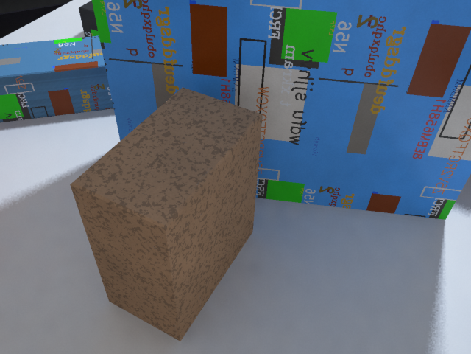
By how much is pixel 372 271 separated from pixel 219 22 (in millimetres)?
144

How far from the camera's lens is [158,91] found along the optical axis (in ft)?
0.720

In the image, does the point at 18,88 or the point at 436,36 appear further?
the point at 18,88

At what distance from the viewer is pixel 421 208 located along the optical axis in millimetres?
251

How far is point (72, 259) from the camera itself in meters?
0.230

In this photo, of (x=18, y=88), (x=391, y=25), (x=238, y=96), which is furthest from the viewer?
(x=18, y=88)

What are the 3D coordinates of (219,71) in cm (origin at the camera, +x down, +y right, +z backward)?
(-4.9, -0.7, -20.7)

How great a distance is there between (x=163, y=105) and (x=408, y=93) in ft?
0.362

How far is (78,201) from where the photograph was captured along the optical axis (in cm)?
16.2

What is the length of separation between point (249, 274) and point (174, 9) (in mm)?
130

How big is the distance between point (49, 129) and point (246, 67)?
0.168 metres

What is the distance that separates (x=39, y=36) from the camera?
0.399m

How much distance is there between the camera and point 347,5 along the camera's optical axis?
0.178m

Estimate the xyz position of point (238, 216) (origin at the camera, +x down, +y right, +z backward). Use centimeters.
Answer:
(1.9, 0.2, -21.1)

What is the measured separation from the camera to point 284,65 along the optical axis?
0.200 metres

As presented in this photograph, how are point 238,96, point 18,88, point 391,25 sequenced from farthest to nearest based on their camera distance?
point 18,88 → point 238,96 → point 391,25

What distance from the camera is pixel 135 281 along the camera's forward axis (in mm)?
182

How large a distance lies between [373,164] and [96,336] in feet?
0.524

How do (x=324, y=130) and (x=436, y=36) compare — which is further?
(x=324, y=130)

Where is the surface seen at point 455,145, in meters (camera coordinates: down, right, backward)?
(-0.015, 0.108, -0.218)

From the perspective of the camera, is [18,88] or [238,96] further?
[18,88]

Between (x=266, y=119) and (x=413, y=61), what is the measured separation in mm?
72

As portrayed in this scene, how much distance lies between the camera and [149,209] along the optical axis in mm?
148
